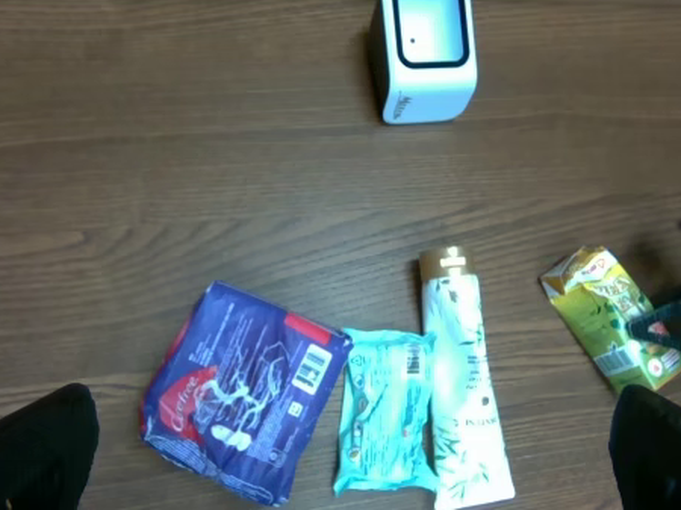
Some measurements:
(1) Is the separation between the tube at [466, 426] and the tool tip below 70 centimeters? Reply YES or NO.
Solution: YES
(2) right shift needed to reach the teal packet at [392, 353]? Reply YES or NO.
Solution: YES
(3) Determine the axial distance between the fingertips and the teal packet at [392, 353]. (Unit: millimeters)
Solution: In the pointing direction, the distance still to close between the jaws and the teal packet at [392, 353] is 254 millimeters.
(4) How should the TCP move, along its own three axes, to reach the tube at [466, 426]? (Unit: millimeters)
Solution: In the end effector's own frame, reaching the tube at [466, 426] takes a move of 97 millimeters right, 234 millimeters down and 216 millimeters forward.
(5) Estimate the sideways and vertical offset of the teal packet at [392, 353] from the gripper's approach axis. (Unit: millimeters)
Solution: The in-plane displacement from the gripper axis to the teal packet at [392, 353] amounts to 39 millimeters right and 192 millimeters down.
